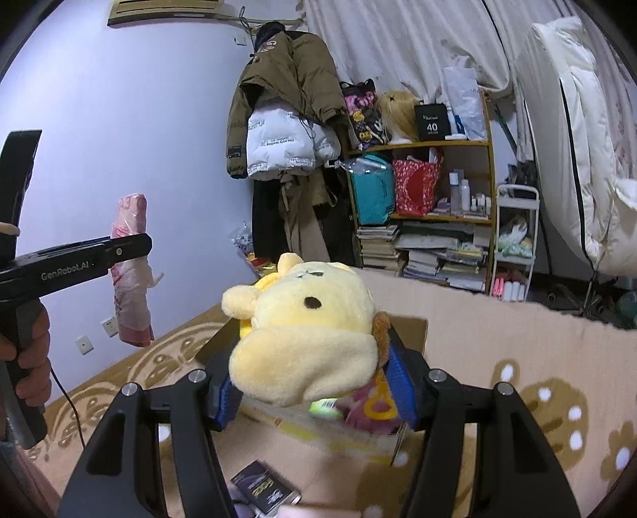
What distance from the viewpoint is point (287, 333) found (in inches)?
3.08

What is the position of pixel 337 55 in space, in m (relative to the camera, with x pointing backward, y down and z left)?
(-0.992, -1.160, -0.112)

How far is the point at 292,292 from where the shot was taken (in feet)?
0.311

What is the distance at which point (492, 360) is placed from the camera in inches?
11.09

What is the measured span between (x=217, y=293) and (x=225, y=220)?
420 mm

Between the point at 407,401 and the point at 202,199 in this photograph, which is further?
the point at 202,199

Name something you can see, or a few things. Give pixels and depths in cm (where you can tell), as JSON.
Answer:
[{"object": "patterned carpet", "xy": [538, 379]}, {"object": "yellow plush toy", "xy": [307, 335], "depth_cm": 7.9}, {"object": "small dark packet", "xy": [265, 488]}]

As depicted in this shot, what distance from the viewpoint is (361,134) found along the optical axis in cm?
100.6

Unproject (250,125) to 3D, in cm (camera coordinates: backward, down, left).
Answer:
(-92.2, -60.7, 29.0)

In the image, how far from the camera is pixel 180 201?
1106 millimetres

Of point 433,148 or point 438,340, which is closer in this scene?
point 438,340

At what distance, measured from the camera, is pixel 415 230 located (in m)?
1.121

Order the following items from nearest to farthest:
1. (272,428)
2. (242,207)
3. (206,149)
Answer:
(272,428) → (206,149) → (242,207)

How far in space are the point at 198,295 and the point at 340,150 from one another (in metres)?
1.064

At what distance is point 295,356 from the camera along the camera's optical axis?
0.246 ft

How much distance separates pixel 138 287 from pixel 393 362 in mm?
198

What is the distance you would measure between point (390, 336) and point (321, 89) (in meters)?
1.042

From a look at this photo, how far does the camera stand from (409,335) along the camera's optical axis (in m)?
0.268
